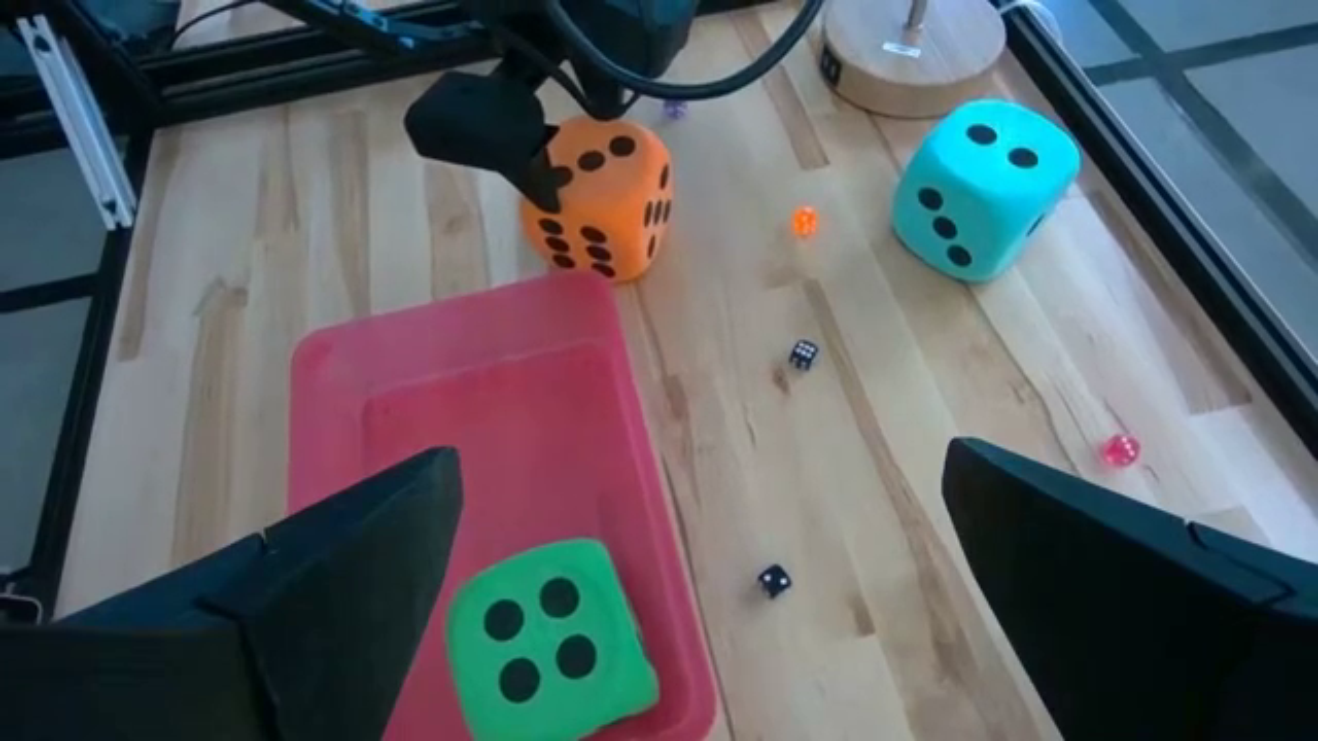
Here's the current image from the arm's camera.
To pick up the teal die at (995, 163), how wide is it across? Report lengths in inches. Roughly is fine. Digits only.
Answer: 3
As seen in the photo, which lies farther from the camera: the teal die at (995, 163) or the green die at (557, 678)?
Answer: teal die
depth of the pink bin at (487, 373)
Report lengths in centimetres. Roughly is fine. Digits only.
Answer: 44
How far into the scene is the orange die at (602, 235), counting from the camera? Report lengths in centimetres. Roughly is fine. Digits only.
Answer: 41
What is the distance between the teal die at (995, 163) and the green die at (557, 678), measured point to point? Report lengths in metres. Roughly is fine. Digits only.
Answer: 0.37
